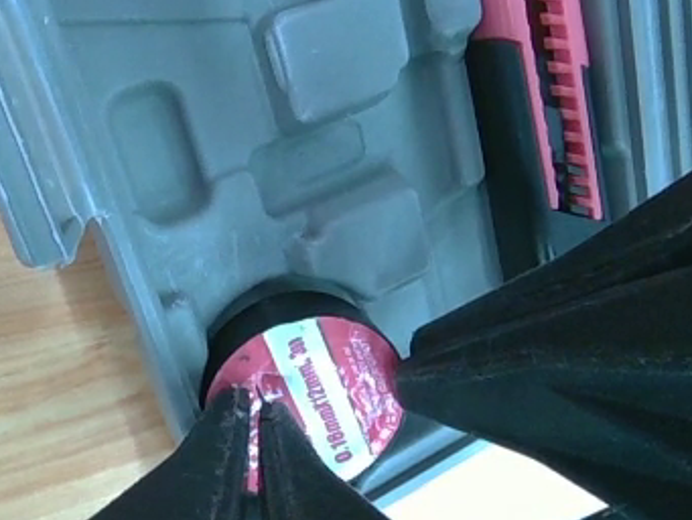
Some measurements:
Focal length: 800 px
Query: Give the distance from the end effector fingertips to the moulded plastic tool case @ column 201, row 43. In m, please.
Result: 0.068 m
